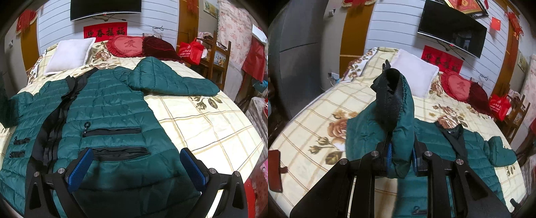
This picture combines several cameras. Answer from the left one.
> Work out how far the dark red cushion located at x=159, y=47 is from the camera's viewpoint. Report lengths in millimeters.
945 millimeters
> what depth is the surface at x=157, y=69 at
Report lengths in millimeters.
317 millimeters
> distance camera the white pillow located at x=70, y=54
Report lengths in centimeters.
59.9 centimeters
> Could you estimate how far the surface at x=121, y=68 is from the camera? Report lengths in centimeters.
40.8 centimeters
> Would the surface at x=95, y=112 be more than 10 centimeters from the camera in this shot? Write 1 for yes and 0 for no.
1
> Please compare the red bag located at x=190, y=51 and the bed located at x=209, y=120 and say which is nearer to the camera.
The bed
